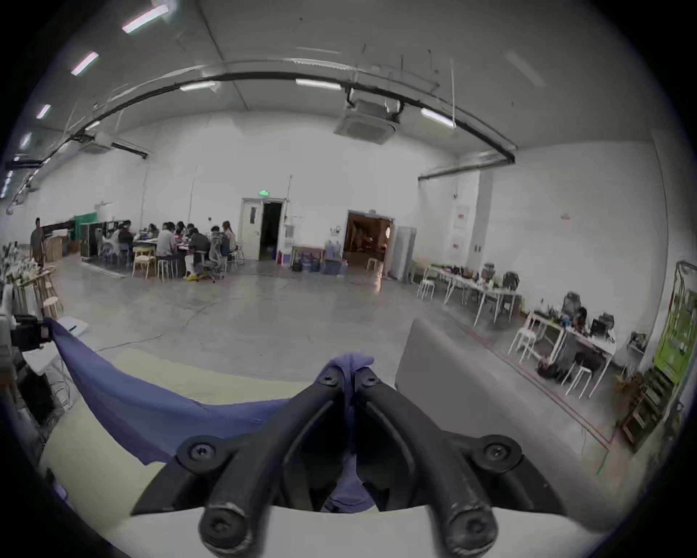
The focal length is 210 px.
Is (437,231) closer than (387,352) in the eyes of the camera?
No

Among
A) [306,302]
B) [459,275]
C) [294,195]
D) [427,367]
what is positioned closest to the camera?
[427,367]

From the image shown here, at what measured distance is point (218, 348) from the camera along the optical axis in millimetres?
1925

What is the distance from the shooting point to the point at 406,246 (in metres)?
6.328

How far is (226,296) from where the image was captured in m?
3.337

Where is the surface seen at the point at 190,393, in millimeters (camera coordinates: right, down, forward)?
(-864, 626, 794)

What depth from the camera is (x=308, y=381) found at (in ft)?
5.813

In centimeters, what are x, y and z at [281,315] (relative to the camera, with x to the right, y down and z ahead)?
(-105.7, 56.6, 310.6)

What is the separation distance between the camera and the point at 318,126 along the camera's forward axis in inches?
221.31

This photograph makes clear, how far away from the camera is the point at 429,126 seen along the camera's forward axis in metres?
5.086

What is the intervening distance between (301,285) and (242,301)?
5.448ft

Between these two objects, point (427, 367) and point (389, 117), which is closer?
point (427, 367)

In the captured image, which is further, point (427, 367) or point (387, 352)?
point (387, 352)

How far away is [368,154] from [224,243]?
17.464 ft

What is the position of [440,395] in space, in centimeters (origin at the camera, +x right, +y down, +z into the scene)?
(40.6, 51.6, 76.2)

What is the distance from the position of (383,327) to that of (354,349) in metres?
0.878

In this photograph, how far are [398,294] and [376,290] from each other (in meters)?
0.573

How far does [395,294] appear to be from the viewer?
17.100 feet

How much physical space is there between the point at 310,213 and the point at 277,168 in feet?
6.164

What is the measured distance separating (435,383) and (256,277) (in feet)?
15.889

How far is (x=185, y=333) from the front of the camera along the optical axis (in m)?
1.971

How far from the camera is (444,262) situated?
25.246ft

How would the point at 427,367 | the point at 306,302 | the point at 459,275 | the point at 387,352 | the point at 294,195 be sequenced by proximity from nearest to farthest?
the point at 427,367, the point at 387,352, the point at 306,302, the point at 459,275, the point at 294,195
